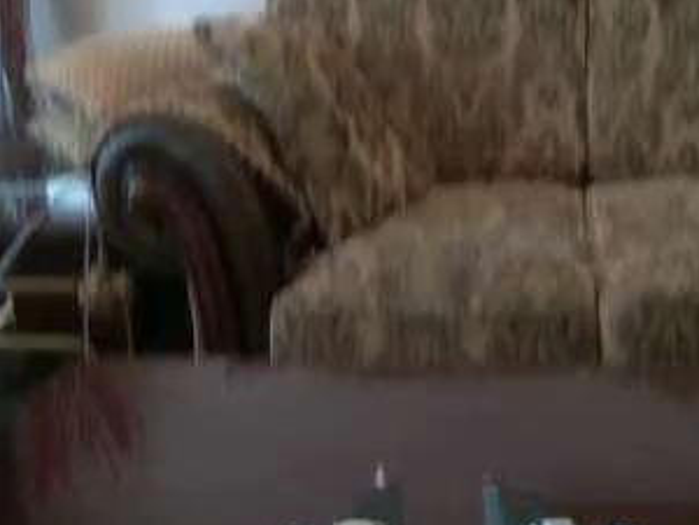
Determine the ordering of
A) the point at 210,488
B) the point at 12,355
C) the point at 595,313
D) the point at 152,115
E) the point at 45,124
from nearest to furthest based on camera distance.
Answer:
the point at 210,488, the point at 595,313, the point at 152,115, the point at 12,355, the point at 45,124

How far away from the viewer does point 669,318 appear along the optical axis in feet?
3.60

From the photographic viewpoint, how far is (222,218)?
1.31 m

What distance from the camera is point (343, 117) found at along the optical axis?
1.47 m

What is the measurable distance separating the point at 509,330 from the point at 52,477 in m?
0.70

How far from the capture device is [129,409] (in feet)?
2.61

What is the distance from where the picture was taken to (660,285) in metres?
1.12

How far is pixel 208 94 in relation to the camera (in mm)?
1394

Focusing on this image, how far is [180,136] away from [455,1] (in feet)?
2.37

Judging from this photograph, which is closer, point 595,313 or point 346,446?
point 346,446

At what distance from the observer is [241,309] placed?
4.379 ft

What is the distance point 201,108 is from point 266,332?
31.7 cm

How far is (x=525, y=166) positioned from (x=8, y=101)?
1.44 meters

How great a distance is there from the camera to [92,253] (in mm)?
1437

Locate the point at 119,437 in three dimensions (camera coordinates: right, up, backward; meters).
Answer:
(-0.220, -0.126, -0.744)

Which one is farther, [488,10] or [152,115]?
[488,10]

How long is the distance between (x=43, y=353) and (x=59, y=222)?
0.659ft

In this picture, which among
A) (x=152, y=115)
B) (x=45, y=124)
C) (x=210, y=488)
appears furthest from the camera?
(x=45, y=124)

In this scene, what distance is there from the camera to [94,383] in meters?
0.85

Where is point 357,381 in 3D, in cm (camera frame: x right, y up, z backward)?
(1.0, -9.4, -80.3)

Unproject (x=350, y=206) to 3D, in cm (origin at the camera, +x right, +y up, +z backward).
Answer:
(0.5, 7.7, -140.8)

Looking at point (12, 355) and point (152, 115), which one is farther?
point (12, 355)

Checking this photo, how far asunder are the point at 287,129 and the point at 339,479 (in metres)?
0.83
